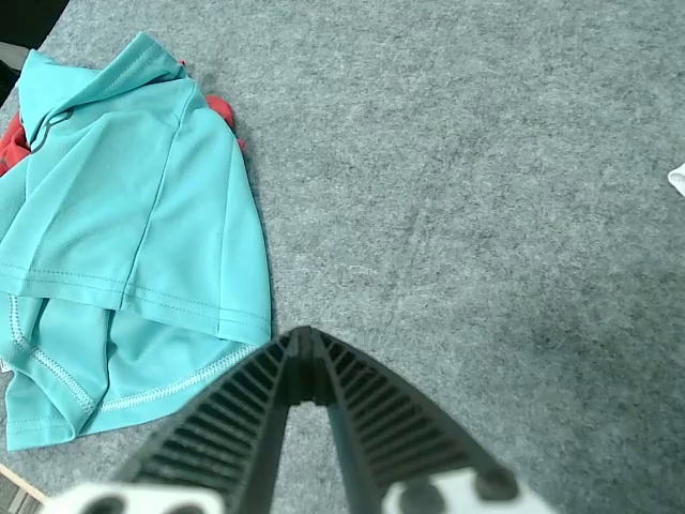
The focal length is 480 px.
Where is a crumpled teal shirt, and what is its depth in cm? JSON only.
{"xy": [127, 237], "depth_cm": 30.0}
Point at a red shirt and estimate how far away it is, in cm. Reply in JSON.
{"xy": [221, 109], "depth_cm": 34.1}
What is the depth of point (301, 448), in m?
0.27
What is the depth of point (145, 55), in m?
0.31
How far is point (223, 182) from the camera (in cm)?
31.4
